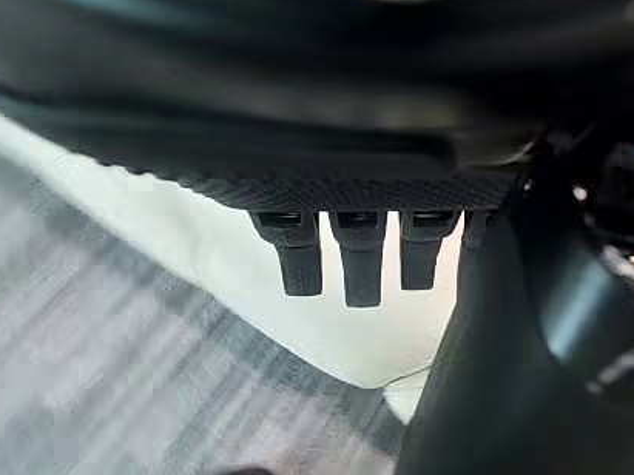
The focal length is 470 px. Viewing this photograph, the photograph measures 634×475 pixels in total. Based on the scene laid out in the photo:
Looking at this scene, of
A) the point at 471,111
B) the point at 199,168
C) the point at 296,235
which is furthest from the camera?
the point at 296,235

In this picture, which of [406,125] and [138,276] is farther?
[138,276]

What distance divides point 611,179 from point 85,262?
0.674 m

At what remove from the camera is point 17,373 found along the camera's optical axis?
0.608 m

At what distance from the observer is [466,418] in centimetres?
7.5

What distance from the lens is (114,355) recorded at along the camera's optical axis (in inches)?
24.50

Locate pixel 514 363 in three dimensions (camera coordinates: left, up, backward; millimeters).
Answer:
(-30, -19, -67)

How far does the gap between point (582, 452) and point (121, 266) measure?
64.5cm

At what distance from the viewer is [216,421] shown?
0.605 meters

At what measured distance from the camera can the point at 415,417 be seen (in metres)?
0.093

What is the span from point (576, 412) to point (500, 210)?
34 mm

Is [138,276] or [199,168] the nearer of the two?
[199,168]

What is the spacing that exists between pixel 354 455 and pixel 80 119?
2.021 ft

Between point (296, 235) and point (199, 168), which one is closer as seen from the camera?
point (199, 168)

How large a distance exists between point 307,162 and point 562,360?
4.9 centimetres

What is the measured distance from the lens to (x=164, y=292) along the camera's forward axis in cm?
63.6

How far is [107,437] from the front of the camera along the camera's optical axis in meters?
0.593

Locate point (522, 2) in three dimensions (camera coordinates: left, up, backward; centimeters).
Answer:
(-2.3, 2.6, -5.0)

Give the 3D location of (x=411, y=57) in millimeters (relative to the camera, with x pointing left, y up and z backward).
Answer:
(-12, 22, -57)

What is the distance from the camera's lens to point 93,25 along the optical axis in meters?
0.061

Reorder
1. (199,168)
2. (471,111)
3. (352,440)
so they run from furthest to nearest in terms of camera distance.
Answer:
(352,440), (199,168), (471,111)

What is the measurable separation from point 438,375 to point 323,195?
41 millimetres

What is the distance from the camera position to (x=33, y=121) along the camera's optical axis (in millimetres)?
78
